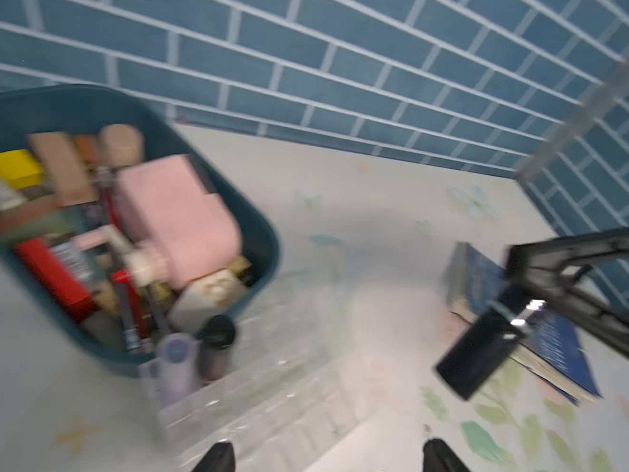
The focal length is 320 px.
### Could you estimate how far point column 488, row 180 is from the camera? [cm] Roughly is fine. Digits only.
73

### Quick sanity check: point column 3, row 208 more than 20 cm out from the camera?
yes

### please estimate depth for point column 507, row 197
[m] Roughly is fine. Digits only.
0.71

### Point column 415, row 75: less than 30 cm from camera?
no

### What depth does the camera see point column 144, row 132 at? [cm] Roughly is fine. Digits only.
34

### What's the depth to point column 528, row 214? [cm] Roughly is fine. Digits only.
69

